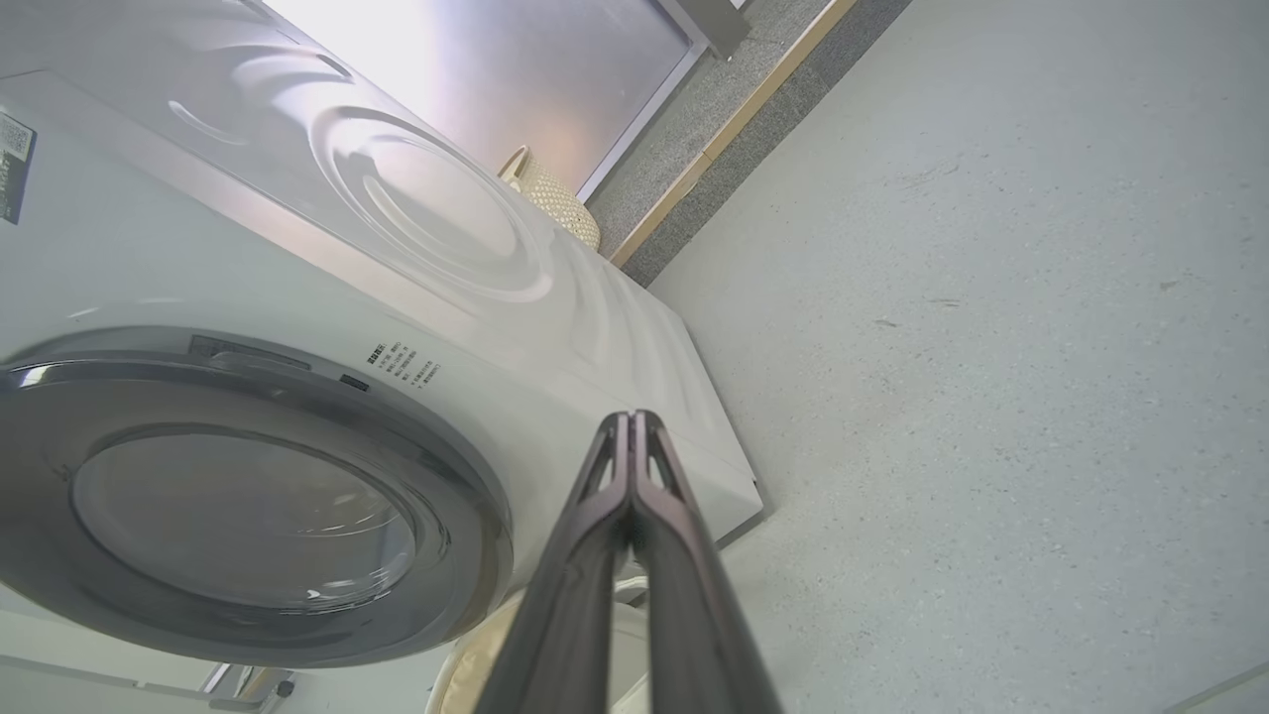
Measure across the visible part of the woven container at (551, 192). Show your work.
Actual size ≈ 24.5 cm
Edge pixels: (509, 158), (598, 230)
Size in pixels = sqrt((598 - 509)^2 + (230 - 158)^2) = 114 px
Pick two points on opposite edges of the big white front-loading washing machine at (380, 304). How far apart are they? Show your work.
Actual size ≈ 68.1 cm
Edge pixels: (380, 92), (380, 658)
Size in pixels = 658 - 92 = 566 px
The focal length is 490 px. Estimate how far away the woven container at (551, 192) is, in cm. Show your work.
Distance = focal length * actual size / size in pixels = 490 * 24.5 / 114 = 105.3 cm
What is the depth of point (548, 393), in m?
0.44
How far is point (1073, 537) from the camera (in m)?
0.39
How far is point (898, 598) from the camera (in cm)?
46.9
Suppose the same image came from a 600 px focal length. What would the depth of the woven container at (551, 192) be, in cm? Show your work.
Distance = focal length * actual size / size in pixels = 600 * 24.5 / 114 = 128.9 cm
